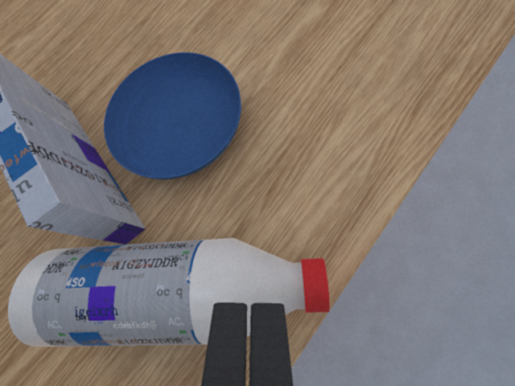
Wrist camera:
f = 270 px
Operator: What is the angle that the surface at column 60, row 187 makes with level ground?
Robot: Approx. 90°.
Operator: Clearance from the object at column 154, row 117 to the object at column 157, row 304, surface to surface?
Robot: Approx. 49 mm.
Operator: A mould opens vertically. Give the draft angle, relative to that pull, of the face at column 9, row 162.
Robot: Approx. 90°.
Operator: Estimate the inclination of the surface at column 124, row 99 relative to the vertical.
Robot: Approx. 26°.
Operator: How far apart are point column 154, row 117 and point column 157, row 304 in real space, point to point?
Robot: Approx. 163 mm.
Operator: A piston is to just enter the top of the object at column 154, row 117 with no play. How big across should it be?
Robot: Approx. 112 mm.
